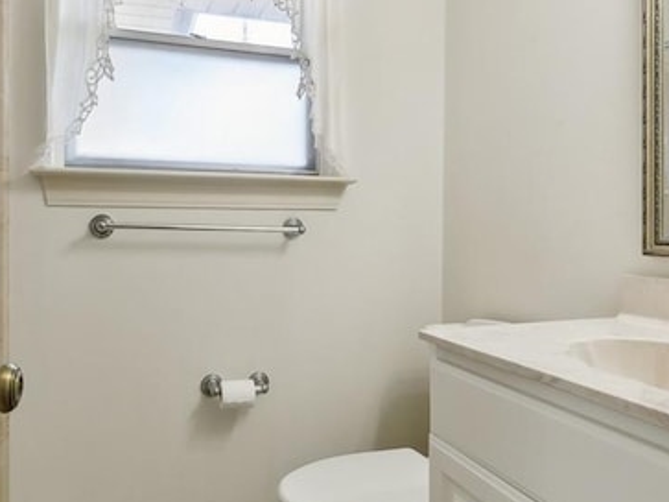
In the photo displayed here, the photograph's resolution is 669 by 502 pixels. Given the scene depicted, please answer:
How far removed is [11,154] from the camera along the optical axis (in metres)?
1.37

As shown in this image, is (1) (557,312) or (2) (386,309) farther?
(2) (386,309)

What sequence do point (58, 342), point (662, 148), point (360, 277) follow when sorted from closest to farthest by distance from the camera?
1. point (662, 148)
2. point (58, 342)
3. point (360, 277)

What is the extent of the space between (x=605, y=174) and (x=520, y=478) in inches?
33.3

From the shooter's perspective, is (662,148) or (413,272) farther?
(413,272)

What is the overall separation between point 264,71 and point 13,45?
2.45 feet

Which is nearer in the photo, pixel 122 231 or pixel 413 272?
pixel 122 231

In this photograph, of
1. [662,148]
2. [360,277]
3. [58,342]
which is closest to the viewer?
[662,148]

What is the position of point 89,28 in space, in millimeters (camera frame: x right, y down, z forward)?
(-685, -618, 1368)

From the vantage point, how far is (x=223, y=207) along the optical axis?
160cm

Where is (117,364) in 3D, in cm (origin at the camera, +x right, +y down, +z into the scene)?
(-66, 34, 150)

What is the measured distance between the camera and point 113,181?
4.75ft

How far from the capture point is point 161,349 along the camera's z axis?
1546mm

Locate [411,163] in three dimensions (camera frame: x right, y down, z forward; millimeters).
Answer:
(266, -315, 1873)

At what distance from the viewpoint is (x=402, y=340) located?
1.87 metres

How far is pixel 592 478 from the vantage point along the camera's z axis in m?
0.70

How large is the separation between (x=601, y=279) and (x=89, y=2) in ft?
5.06

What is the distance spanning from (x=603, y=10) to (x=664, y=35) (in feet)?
0.65

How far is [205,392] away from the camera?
1581 millimetres

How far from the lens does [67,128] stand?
1.36 metres

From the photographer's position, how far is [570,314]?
56.8 inches

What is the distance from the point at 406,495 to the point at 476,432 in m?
0.49

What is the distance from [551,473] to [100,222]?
1264 mm
